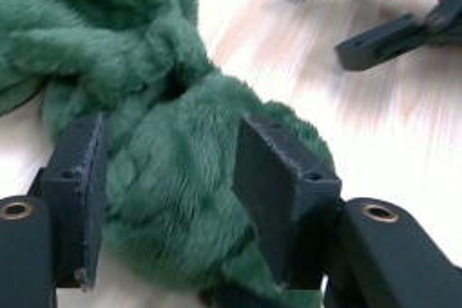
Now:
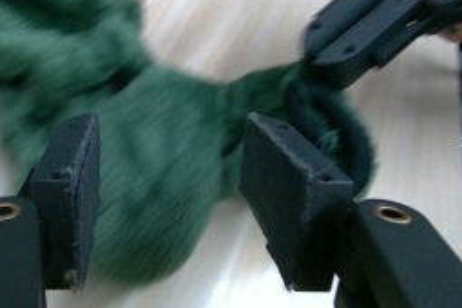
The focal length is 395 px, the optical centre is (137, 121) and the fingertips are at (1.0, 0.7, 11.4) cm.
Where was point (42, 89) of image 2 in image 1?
[97, 86]
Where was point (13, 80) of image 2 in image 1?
[68, 77]
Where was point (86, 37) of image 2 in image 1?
[141, 32]
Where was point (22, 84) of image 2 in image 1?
[77, 80]
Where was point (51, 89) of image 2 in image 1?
[106, 86]
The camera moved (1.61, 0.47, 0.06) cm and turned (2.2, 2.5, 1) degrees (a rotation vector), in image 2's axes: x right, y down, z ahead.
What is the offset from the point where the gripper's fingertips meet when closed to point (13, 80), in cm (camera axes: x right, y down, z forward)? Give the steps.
In image 1: (68, 77)
Lens distortion: small
With the camera's turn undone = (68, 77) rotated by (-2.2, -2.5, -1) degrees = (50, 93)
Disparity in x = 50 − 13 = 37 px
Pixels from centre = 50 − 137 = -87 px
Depth = (focal length × move right − pixels from centre × move ahead) / disparity = (395 × 1.61 − (-87) × 0.06) / 37 = (635.95 − (-5.22)) / 37 = 641.17 / 37 = 17.3 cm
Right of the camera = (x − centre x) × depth / focal length = (13 − 137) × 17.3 / 395 = -5.4 cm
Down from the camera = (y − centre y) × depth / focal length = (80 − 121) × 17.3 / 395 = -1.8 cm
Offset = (right, down, depth) − fingertips = (-5.4, -1.8, 17.3) − (1.0, 0.7, 11.4) = (-6.4, -2.5, 5.9) cm
Would closing now pinch that exact spot? no
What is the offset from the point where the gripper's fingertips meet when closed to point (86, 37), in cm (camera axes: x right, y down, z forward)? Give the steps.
In image 1: (141, 32)
Lens distortion: small
With the camera's turn undone = (141, 32) rotated by (-2.2, -2.5, -1) degrees = (122, 48)
Disparity in x = 122 − 86 = 36 px
Pixels from centre = 122 − 137 = -15 px
Depth = (focal length × move right − pixels from centre × move ahead) / disparity = (395 × 1.61 − (-15) × 0.06) / 36 = (635.95 − (-0.9)) / 36 = 636.85 / 36 = 17.7 cm
Right of the camera = (x − centre x) × depth / focal length = (86 − 137) × 17.7 / 395 = -2.3 cm
Down from the camera = (y − centre y) × depth / focal length = (37 − 121) × 17.7 / 395 = -3.8 cm
Offset = (right, down, depth) − fingertips = (-2.3, -3.8, 17.7) − (1.0, 0.7, 11.4) = (-3.3, -4.5, 6.3) cm
Would closing now pinch that exact spot? no
